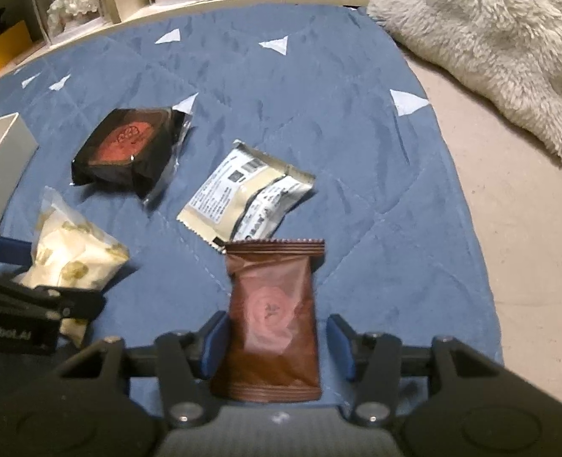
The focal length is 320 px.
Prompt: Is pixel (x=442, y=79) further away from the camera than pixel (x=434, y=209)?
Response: Yes.

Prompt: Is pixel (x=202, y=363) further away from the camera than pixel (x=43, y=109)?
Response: No.

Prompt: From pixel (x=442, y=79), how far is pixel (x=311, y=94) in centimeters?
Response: approx 17 cm

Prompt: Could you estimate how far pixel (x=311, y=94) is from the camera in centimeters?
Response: Pixel (x=311, y=94) sits about 25 cm away.

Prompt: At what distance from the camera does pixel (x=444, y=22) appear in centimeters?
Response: Somewhere near 25 cm.

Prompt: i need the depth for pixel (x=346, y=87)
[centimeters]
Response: 25 cm or so.

